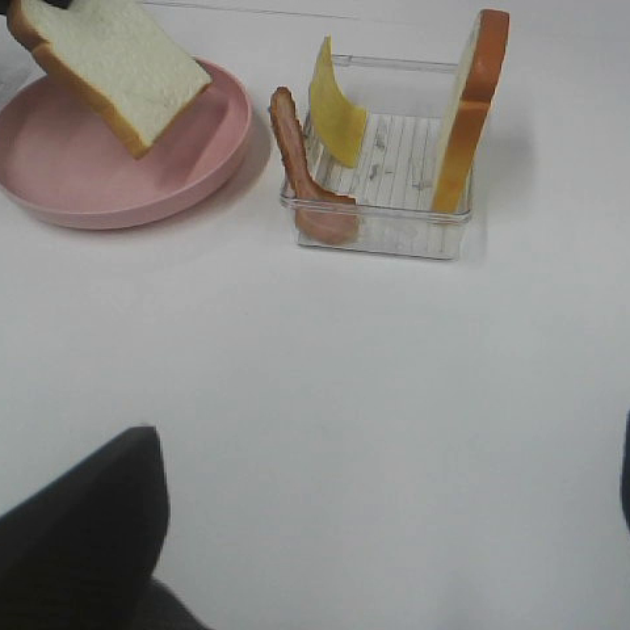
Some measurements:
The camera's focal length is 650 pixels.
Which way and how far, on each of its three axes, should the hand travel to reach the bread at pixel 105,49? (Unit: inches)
7.4 in left, 2.6 in up, 15.6 in forward
